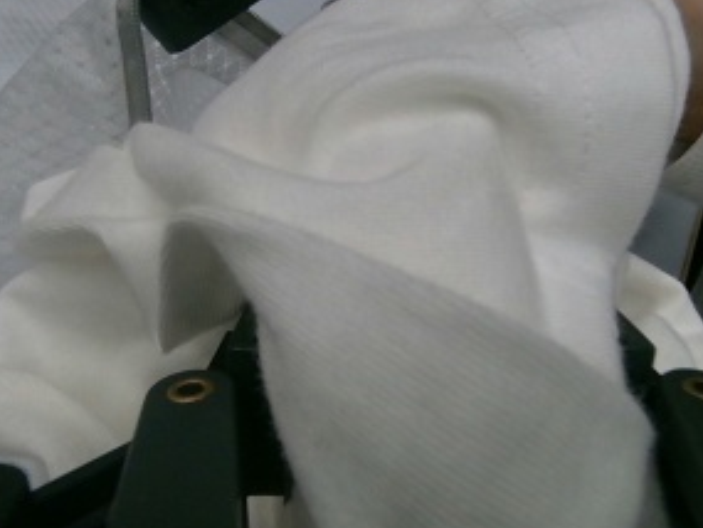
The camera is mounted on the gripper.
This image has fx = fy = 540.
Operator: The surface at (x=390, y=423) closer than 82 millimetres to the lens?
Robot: Yep
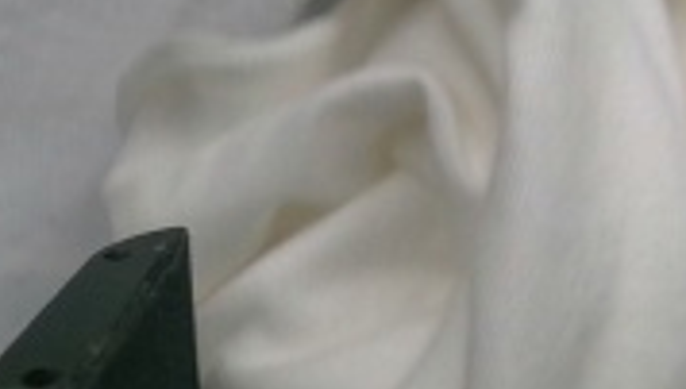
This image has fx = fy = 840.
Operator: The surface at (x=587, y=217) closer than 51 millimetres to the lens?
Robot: Nope
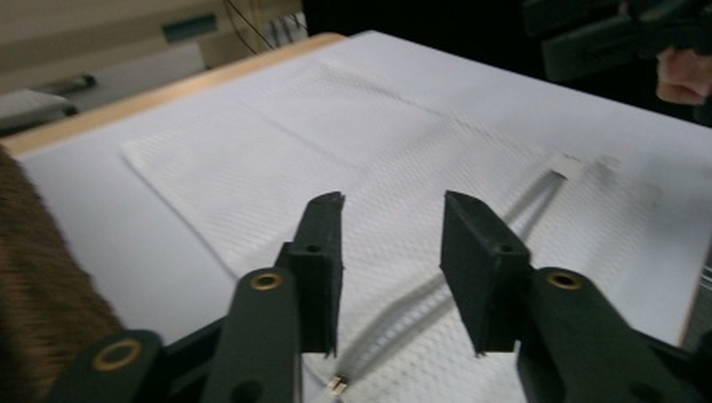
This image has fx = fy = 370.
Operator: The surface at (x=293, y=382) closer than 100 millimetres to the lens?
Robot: Yep
